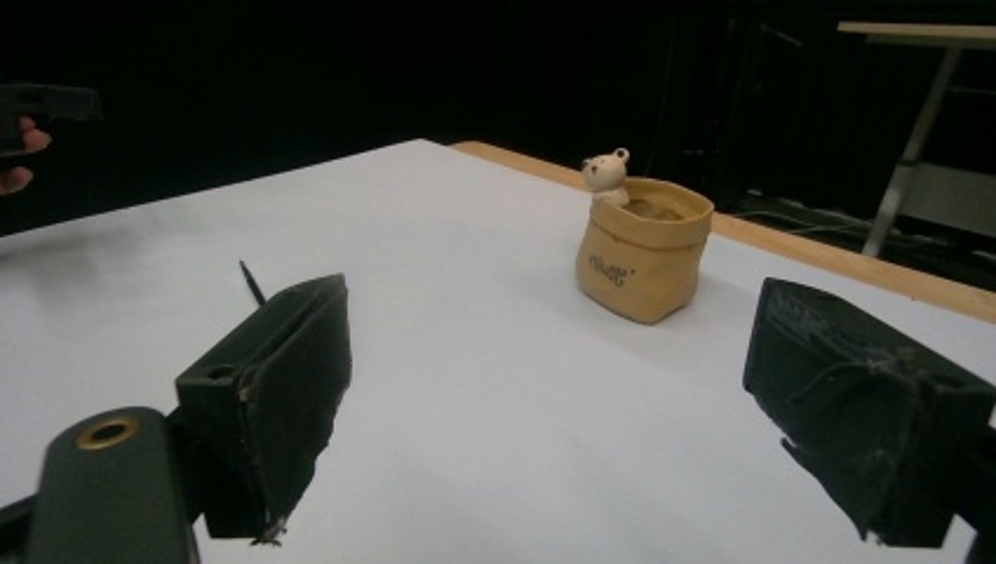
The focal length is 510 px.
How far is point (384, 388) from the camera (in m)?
0.30
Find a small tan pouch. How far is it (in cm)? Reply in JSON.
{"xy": [642, 250], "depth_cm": 32.0}
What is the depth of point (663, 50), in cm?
143.3
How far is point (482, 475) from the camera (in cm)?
24.6
